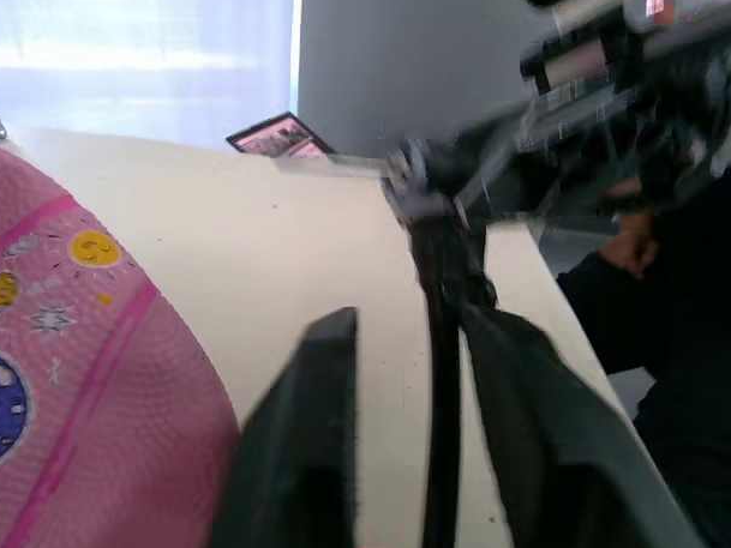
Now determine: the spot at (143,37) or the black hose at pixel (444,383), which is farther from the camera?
The spot at (143,37).
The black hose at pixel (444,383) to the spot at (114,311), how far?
8.0 cm.
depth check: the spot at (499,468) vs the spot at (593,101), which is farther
The spot at (593,101).
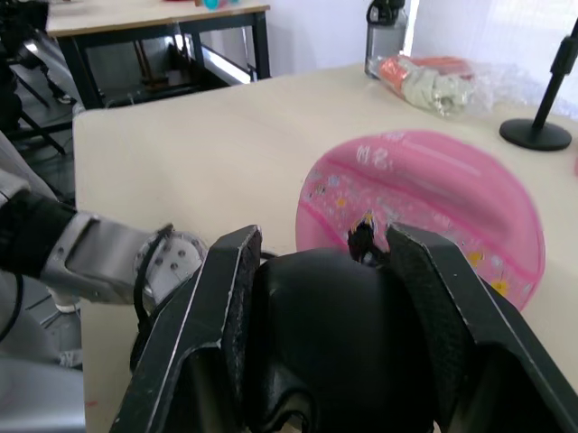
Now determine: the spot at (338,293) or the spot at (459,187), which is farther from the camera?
The spot at (459,187).
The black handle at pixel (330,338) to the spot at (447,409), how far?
2.3 cm.
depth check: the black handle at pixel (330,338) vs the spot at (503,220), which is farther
The spot at (503,220).
